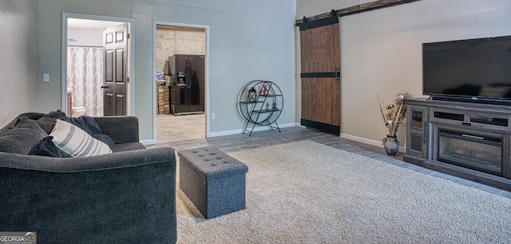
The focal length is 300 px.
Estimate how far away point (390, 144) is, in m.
4.340
